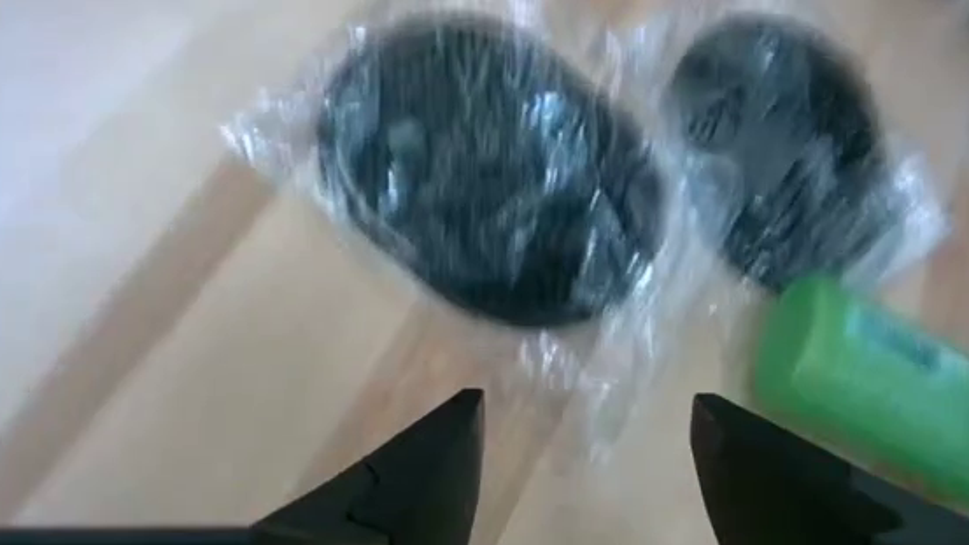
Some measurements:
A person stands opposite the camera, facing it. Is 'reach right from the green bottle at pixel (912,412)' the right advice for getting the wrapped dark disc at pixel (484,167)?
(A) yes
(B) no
A
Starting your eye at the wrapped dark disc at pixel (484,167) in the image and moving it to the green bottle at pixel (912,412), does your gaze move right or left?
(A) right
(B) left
A
